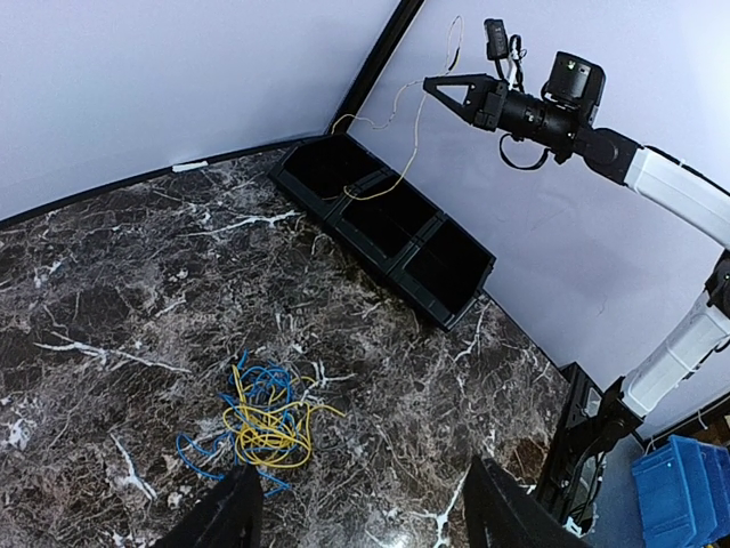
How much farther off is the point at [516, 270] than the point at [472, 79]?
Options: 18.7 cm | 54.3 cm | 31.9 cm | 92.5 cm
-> 31.9 cm
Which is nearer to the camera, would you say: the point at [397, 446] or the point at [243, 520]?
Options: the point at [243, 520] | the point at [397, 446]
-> the point at [243, 520]
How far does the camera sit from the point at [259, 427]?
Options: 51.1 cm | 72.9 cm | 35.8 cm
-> 35.8 cm
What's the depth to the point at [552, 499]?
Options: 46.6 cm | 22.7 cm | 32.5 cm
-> 46.6 cm
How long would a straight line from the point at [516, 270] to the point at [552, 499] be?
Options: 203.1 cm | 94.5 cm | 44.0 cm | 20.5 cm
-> 44.0 cm
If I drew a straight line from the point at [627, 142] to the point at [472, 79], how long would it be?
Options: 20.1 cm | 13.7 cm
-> 20.1 cm
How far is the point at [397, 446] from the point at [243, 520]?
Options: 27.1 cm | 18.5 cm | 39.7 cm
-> 39.7 cm
